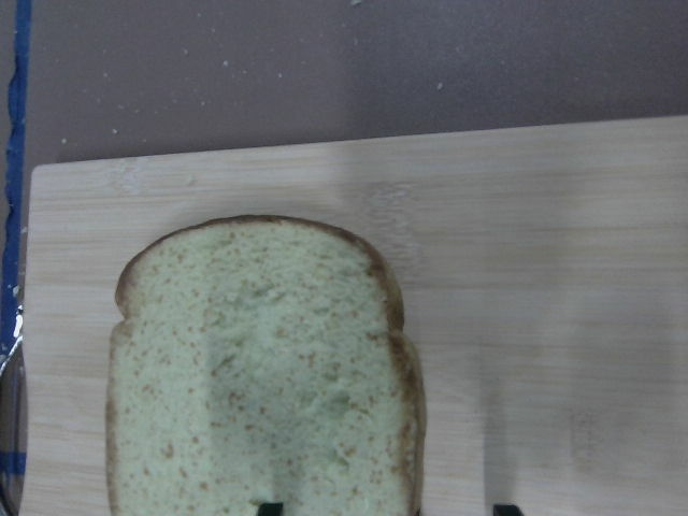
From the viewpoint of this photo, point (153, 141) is 22.4 cm away.
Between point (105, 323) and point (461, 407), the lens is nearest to point (461, 407).
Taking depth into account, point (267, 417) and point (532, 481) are 8.9 cm apart.
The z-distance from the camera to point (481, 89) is 18.7 cm.
